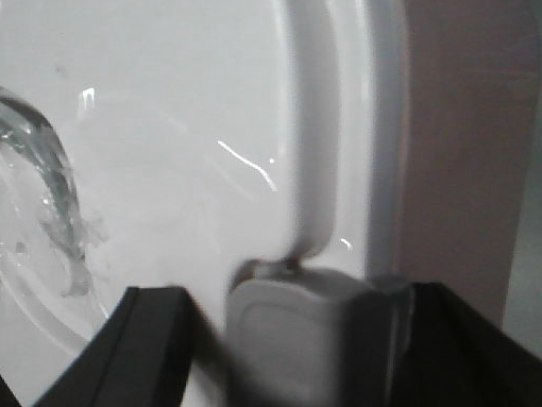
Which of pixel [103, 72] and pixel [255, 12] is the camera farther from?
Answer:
I think pixel [103, 72].
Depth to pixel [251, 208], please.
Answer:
0.10 metres.
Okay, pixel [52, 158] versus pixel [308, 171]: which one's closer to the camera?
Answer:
Pixel [308, 171] is closest.
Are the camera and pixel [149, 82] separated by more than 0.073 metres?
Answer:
yes
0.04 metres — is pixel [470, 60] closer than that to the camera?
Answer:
no
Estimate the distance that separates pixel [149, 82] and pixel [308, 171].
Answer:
Close to 0.05 metres.
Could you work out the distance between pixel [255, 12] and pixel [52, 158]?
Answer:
I get 0.10 metres.
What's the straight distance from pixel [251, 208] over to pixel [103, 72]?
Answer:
Approximately 0.05 metres.
